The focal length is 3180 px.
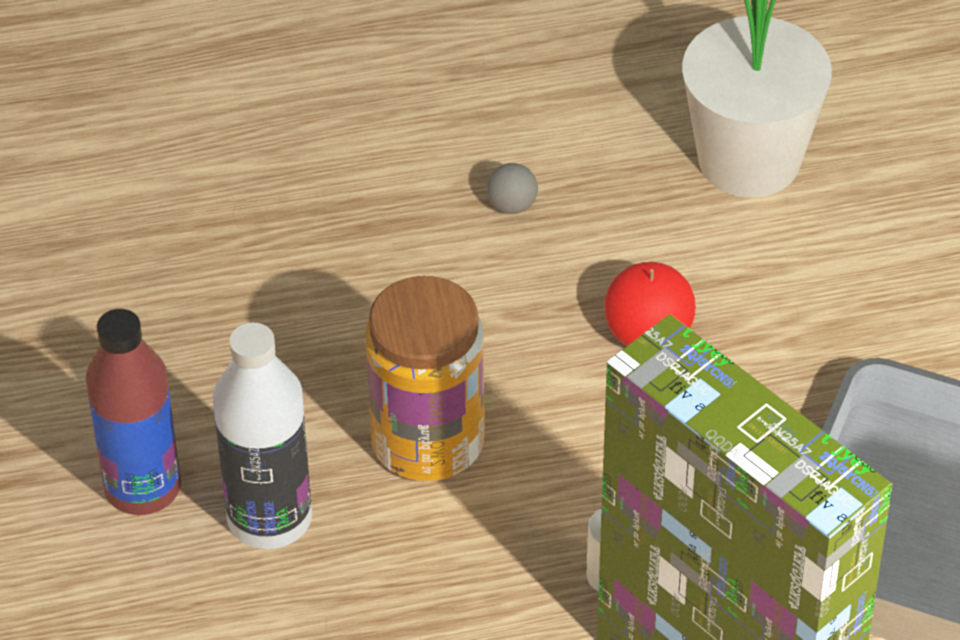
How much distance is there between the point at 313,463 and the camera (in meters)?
2.319

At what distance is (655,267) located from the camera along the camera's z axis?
2.357 m

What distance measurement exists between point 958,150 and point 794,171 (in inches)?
5.46

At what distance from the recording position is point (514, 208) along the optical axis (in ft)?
8.045

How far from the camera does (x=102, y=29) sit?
8.553 feet

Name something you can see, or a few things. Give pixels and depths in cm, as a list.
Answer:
- bottle [262, 443]: 217.6 cm
- jar [425, 378]: 221.0 cm

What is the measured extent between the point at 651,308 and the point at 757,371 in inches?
3.91

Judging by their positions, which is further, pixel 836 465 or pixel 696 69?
pixel 696 69

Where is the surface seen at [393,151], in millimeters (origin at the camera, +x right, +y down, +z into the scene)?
(-69, -134, 2517)

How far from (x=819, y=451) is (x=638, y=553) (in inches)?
8.06

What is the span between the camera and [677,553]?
2.050 metres

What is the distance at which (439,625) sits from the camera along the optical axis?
2.227 meters

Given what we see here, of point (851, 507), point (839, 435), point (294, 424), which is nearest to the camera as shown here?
point (851, 507)

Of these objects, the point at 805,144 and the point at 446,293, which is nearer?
the point at 446,293

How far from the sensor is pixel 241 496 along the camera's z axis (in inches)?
87.73

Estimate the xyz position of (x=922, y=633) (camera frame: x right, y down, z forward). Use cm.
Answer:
(30.6, 21.7, 219.4)

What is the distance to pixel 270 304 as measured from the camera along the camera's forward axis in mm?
2417

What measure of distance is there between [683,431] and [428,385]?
0.308 m
